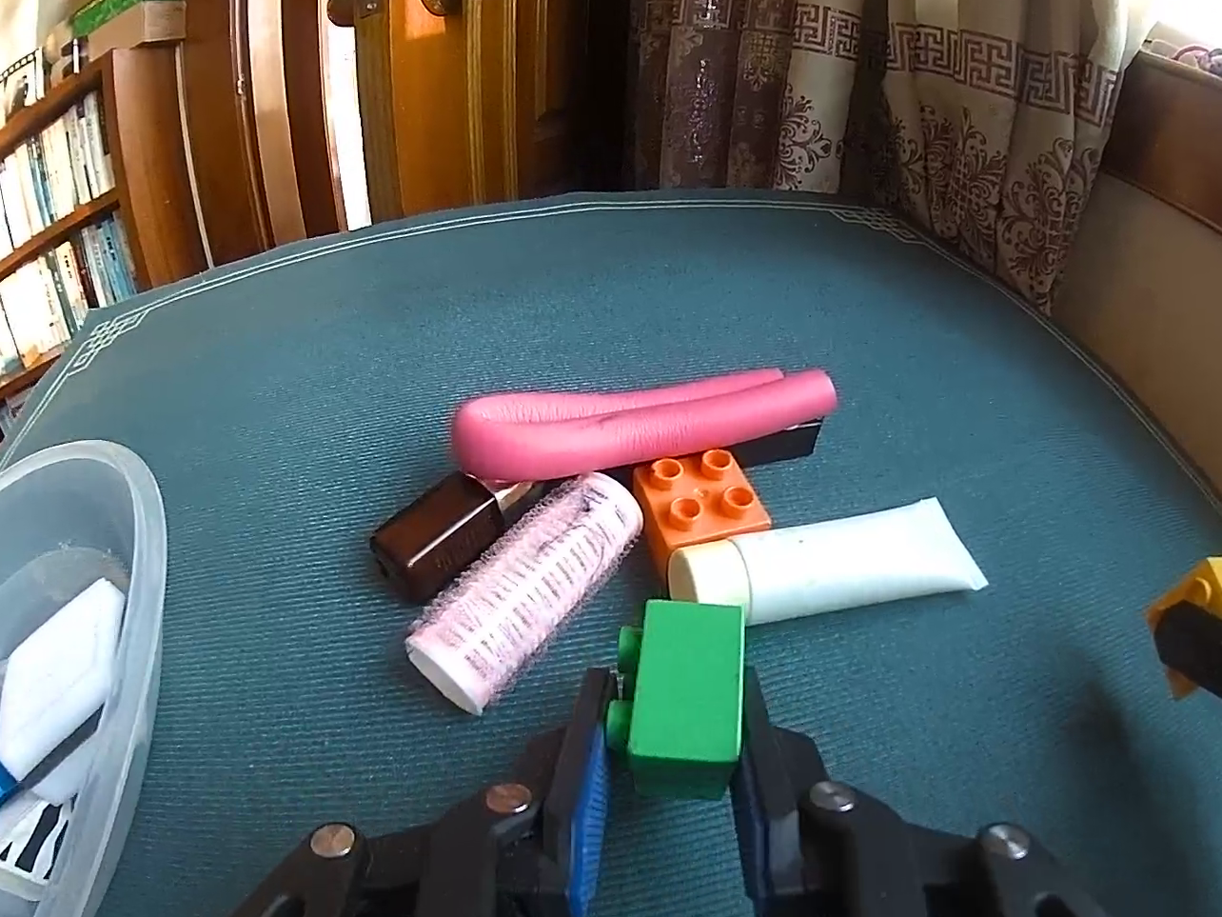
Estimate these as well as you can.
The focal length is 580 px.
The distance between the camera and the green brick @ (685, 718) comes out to 3.8 in.
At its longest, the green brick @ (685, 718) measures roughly 1.5 in.
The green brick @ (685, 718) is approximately 0.7 in in width.
